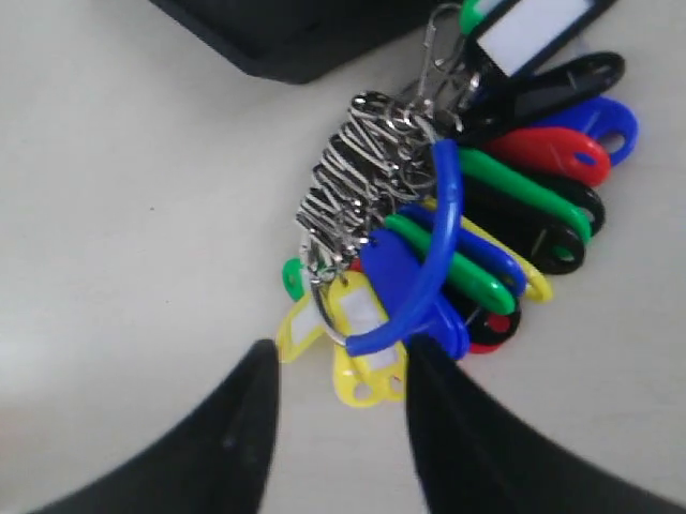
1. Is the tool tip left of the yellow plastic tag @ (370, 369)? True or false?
True
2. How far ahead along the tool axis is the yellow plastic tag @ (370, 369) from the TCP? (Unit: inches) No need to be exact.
Around 2 in to go.
